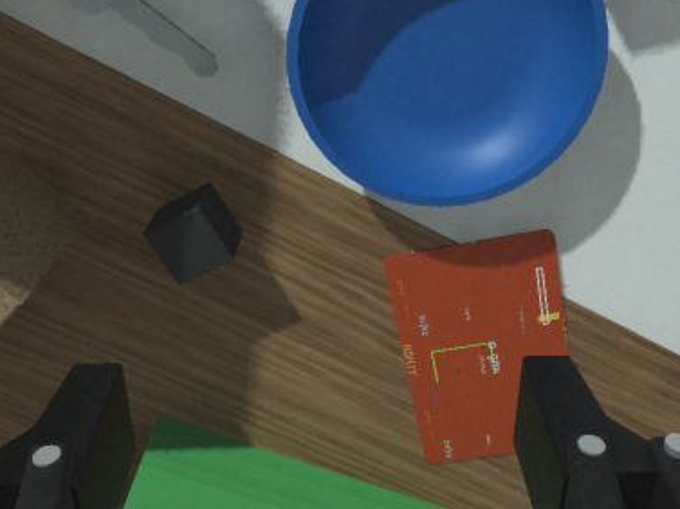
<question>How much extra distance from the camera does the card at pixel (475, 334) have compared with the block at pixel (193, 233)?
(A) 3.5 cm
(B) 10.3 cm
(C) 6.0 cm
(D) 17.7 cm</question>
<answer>A</answer>
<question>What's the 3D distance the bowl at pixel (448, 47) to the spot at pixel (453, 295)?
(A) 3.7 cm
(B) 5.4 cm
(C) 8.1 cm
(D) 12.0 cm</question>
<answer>C</answer>
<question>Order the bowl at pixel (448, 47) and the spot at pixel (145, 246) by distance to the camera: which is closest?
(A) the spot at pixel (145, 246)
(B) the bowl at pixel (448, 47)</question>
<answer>B</answer>
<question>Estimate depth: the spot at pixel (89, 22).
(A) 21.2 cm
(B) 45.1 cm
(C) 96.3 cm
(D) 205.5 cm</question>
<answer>A</answer>
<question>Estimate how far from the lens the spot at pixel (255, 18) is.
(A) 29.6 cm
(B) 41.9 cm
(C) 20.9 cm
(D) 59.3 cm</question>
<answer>C</answer>
